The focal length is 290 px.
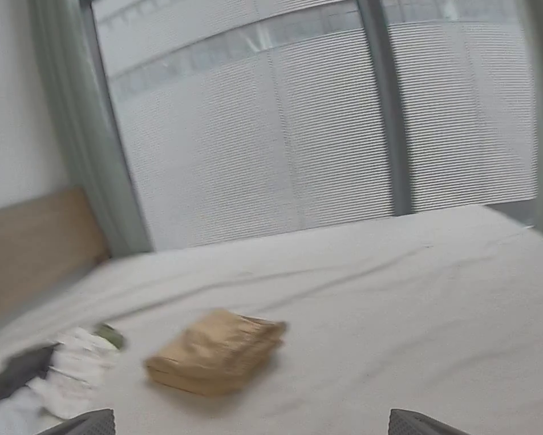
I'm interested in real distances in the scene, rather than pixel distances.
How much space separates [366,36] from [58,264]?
1778 mm

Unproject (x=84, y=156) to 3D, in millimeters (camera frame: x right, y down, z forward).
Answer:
(-974, -353, 1394)

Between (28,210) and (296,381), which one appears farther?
(28,210)

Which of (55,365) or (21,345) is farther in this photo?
(21,345)

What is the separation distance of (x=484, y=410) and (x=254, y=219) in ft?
4.326

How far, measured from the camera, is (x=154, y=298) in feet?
2.874

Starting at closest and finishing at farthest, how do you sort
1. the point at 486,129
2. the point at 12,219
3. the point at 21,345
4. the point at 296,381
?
1. the point at 296,381
2. the point at 21,345
3. the point at 12,219
4. the point at 486,129

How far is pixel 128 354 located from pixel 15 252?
2.753 feet

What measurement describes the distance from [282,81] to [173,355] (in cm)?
128.9

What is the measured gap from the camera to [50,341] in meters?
0.666

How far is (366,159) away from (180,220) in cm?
101.5

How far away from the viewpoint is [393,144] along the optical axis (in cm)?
131.5

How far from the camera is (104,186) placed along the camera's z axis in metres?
1.436

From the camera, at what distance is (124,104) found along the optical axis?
148.5 centimetres

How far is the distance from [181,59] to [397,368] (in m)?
1.581

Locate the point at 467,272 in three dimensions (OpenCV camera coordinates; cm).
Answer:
(50.4, 12.4, 67.4)

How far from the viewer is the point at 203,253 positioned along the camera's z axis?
1259mm

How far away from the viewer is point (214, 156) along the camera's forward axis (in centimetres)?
149.0

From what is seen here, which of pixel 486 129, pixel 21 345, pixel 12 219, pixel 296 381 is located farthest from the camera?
pixel 486 129

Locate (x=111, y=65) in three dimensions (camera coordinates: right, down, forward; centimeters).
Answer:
(-85.9, -86.6, 144.1)

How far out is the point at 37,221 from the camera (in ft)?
3.703

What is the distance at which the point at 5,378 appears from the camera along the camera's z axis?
1.524 ft

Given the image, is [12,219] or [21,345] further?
[12,219]
